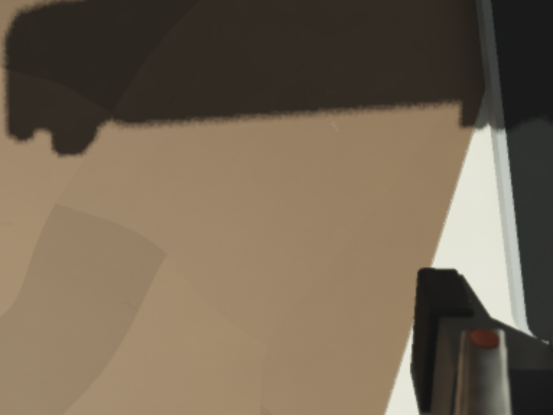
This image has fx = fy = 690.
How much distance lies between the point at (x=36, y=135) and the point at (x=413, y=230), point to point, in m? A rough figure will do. 0.12
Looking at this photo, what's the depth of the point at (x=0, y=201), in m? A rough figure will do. 0.20
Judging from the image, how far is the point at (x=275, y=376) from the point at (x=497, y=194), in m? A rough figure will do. 0.09
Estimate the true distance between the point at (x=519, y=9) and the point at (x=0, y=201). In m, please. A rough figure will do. 0.16
